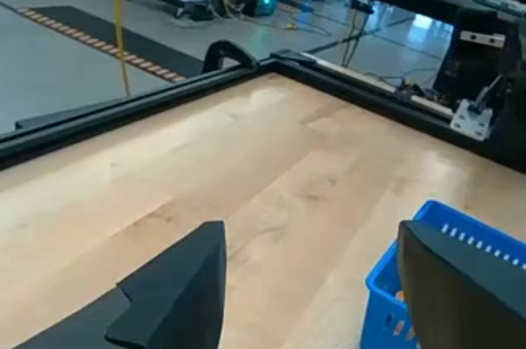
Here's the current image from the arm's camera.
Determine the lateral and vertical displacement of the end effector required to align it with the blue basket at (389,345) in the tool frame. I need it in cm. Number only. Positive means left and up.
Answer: [-6, -15]
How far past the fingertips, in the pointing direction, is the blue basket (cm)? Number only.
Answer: 15
